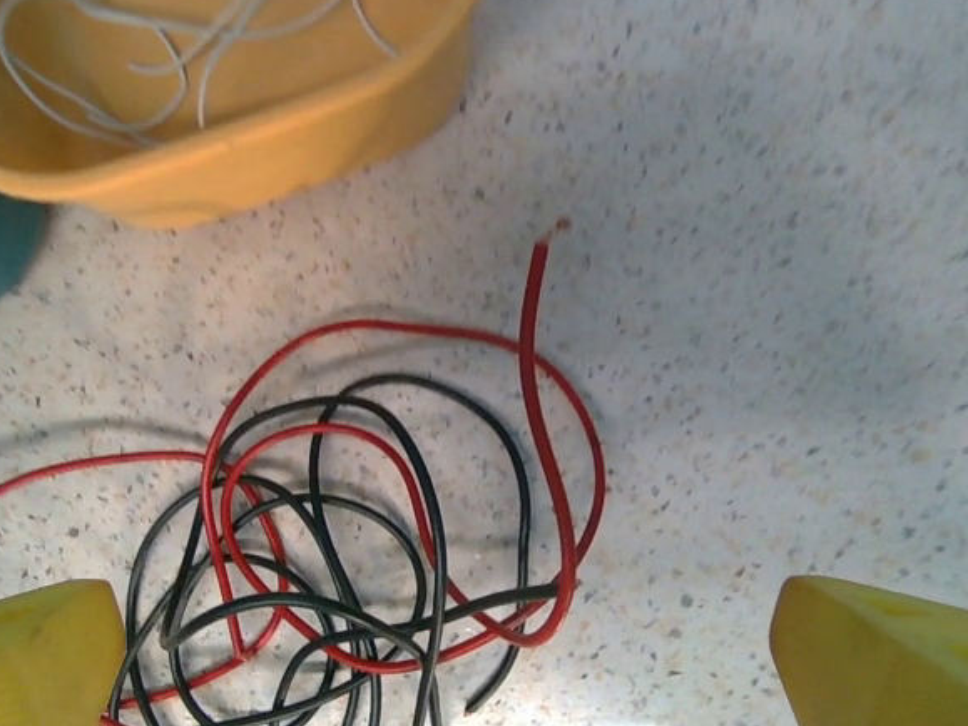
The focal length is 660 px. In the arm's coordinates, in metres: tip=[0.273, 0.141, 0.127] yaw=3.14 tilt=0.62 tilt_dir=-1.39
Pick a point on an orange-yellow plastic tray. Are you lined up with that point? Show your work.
Orange-yellow plastic tray: at (311, 104)
Going straight down, the gripper lands at: (491, 534)
Gap right in the picture ~ -0.037 m
Gap up in the picture ~ 0.108 m
Picture right, in the arm's axes = (cos(yaw), sin(yaw)) = (cos(3.14), sin(3.14)) = (-1.000, 0.002)
Picture up, in the arm's axes = (-sin(yaw), cos(yaw)) = (-0.002, -1.000)
Move = gap right * picture right + gap up * picture up = -0.037 * (-1.000, 0.002) + 0.108 * (-0.002, -1.000) = (0.037, -0.108) m
Goal = tip + move = (0.273, 0.141) + (0.037, -0.108) = (0.310, 0.033) m
Distance to move = sqrt(0.037**2 + (-0.108)**2) = 0.114 m
Lined up (within 0.02 m)? 0.114 >= 0.02, so no
